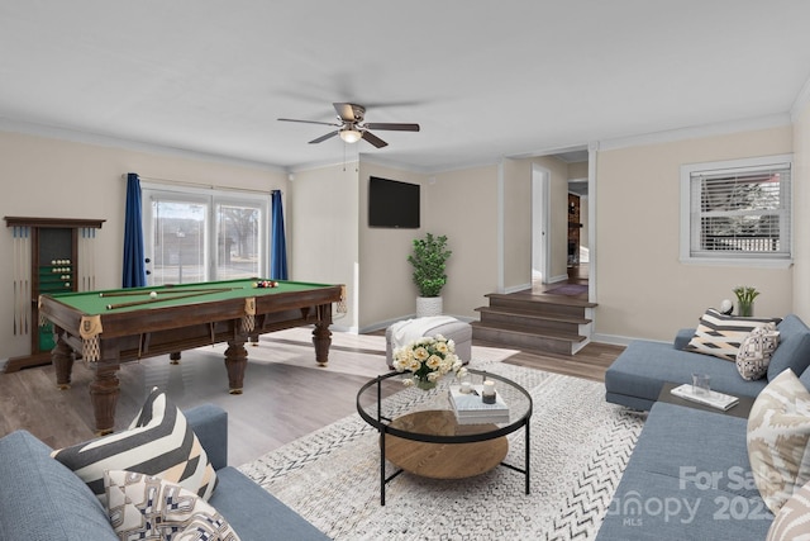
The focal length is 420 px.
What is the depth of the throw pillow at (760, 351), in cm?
281.6
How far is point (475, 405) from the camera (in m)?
2.311
